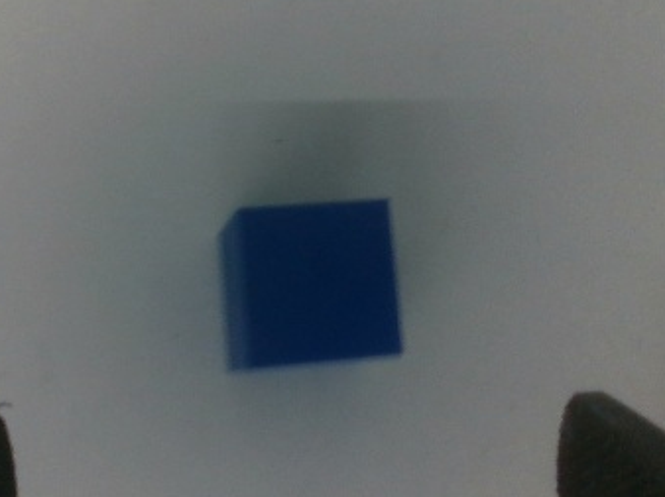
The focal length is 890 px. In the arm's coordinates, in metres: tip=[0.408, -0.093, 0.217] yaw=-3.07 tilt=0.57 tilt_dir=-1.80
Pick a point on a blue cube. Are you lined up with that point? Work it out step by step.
Blue cube: at (307, 254)
Where the gripper would land: (174, 412)
Offset right in the picture ≈ 0.040 m
Offset up in the picture ≈ 0.048 m
Picture right, in the arm's axes = (cos(yaw), sin(yaw)) = (cos(-3.07), sin(-3.07)) = (-0.997, -0.072)
Picture up, in the arm's axes = (-sin(yaw), cos(yaw)) = (0.072, -0.997)
Move = offset right × picture right + offset up × picture up = 0.040 × (-0.997, -0.072) + 0.048 × (0.072, -0.997) = (-0.036, -0.051) m
Goal = tip + move = (0.408, -0.093) + (-0.036, -0.051) = (0.372, -0.144) m
Distance to move = √((-0.036)² + (-0.051)²) = 0.062 m
Lined up (within 0.02 m)? 0.062 ≥ 0.02, so no
